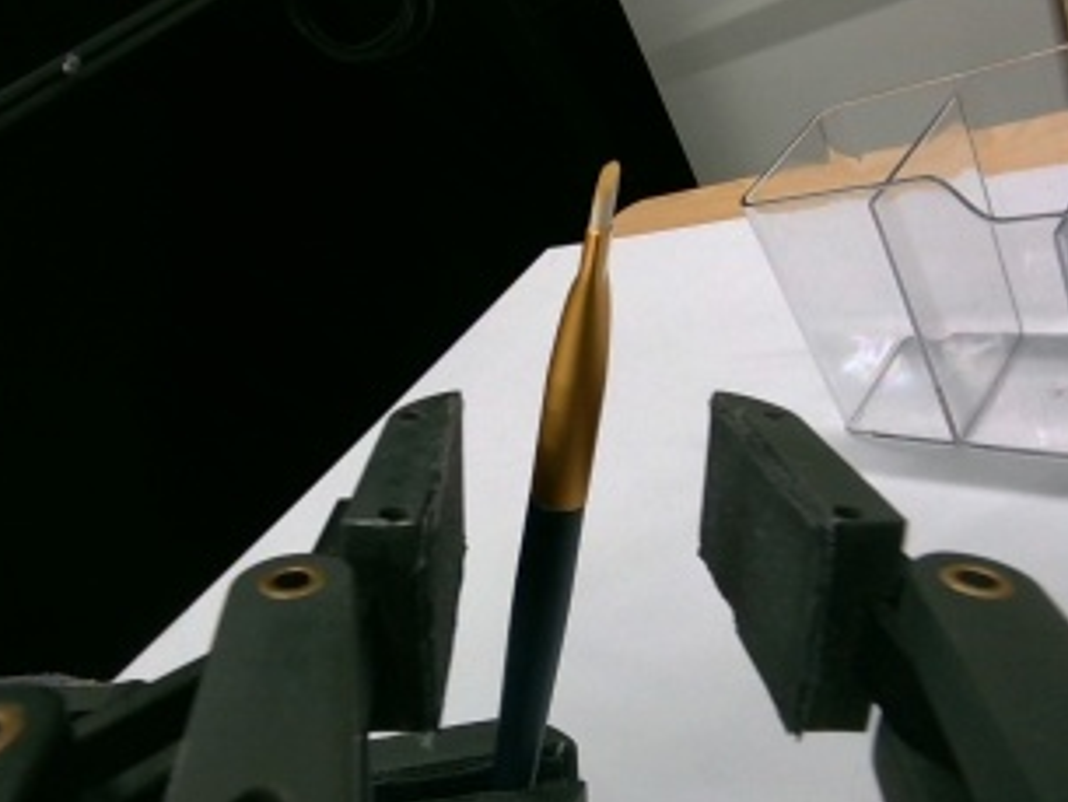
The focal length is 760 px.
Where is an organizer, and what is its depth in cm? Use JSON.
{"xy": [989, 232], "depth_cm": 18.8}
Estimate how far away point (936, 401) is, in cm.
23.9
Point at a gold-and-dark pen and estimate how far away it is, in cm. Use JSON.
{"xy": [579, 344], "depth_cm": 8.9}
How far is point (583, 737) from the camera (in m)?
0.241
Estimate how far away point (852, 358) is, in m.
0.252
